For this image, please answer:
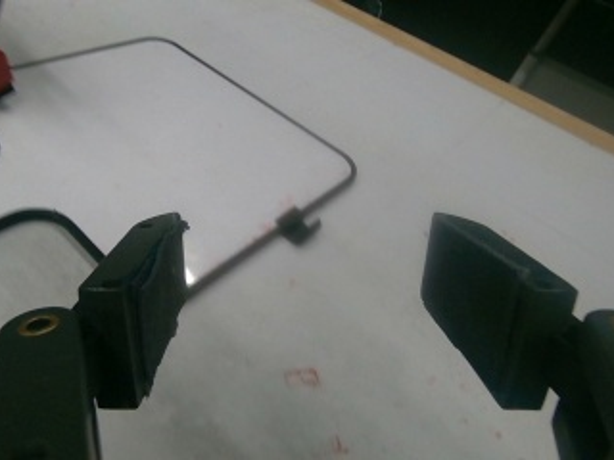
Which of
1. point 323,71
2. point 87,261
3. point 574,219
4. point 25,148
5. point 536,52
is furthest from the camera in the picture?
point 536,52

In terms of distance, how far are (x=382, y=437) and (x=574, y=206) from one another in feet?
0.773

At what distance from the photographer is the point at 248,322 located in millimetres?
177

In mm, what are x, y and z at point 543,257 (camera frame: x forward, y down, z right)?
(259, 17, 140)

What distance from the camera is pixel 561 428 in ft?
0.227

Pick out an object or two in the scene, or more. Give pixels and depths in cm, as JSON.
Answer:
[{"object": "bench", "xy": [459, 123], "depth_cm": 34.7}]

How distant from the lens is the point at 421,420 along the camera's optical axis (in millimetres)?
169

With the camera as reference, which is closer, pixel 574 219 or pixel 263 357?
pixel 263 357

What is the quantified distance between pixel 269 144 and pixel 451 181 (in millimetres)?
125

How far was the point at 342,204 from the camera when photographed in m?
0.244

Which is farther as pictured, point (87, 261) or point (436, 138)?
point (436, 138)

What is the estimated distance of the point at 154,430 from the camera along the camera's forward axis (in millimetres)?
139

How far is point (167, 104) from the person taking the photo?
0.264 metres

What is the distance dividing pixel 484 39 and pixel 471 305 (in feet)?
5.444

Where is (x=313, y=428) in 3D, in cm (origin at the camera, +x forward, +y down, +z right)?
(15.5, 7.4, 0.2)

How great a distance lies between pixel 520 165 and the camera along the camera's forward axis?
1.067ft

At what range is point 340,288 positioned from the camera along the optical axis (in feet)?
0.664

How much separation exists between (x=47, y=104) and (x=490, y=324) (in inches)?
10.21
